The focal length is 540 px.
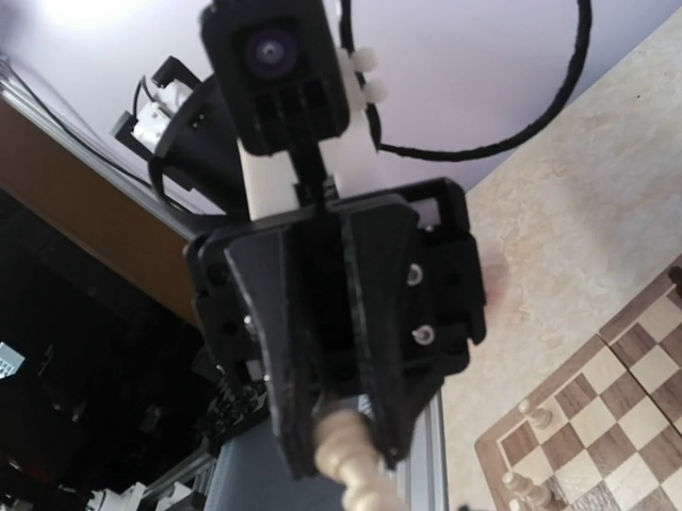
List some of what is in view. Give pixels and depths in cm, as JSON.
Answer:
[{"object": "board", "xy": [597, 426], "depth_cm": 36.1}]

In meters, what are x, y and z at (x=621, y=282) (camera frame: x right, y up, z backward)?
(0.260, -0.024, -0.461)

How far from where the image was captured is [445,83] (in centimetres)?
79.2

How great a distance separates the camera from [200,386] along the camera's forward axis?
3684 mm

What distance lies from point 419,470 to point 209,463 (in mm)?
561

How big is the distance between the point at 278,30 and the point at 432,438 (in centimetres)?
48.3

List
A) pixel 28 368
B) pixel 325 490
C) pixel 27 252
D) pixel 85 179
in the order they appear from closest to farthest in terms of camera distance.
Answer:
pixel 325 490 → pixel 85 179 → pixel 28 368 → pixel 27 252

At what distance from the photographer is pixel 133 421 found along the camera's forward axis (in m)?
3.24

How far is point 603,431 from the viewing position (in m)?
0.35

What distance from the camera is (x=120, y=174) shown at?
2.940 ft

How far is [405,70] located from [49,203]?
1370 mm

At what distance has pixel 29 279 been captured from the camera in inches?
133.16

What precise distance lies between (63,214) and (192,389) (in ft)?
7.28

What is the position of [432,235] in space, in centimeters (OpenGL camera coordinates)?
(3.4, 0.7, -18.9)

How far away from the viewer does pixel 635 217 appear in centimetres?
49.5

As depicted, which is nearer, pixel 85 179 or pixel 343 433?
pixel 343 433

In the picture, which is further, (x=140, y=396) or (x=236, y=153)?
(x=140, y=396)

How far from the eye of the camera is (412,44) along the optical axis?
0.76m
